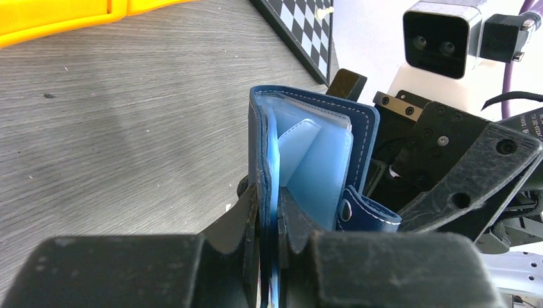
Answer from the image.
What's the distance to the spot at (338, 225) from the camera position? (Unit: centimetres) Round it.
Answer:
About 13 cm from the camera.
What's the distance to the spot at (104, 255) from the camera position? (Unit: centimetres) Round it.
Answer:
About 3 cm from the camera.
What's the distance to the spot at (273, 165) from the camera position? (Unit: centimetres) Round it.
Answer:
About 11 cm from the camera.
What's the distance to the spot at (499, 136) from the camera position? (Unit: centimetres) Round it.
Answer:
About 13 cm from the camera.
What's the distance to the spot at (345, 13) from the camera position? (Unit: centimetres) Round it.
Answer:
About 70 cm from the camera.
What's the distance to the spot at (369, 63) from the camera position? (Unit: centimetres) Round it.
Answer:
About 70 cm from the camera.
